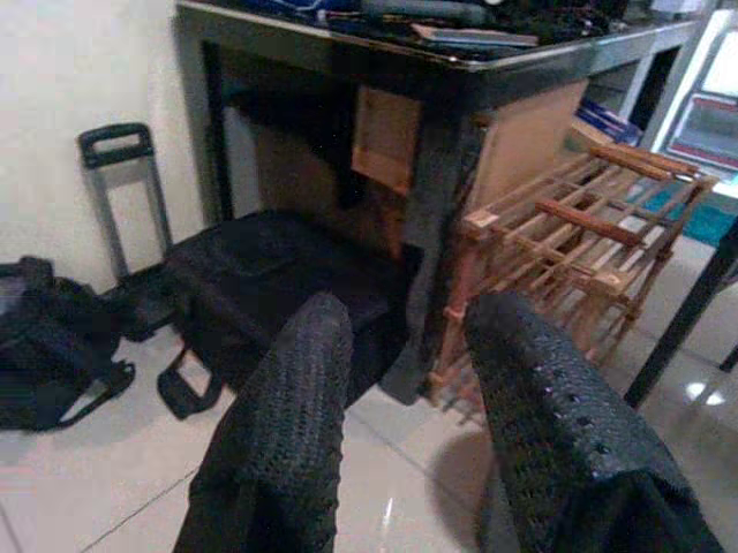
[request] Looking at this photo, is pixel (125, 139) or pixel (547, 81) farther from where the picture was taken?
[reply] pixel (125, 139)
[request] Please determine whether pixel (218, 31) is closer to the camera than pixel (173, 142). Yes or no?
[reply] yes
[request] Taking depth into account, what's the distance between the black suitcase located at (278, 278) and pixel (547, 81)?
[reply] 0.606m
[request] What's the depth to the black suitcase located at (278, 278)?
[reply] 0.945m
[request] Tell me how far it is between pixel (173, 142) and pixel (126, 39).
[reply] 0.239m
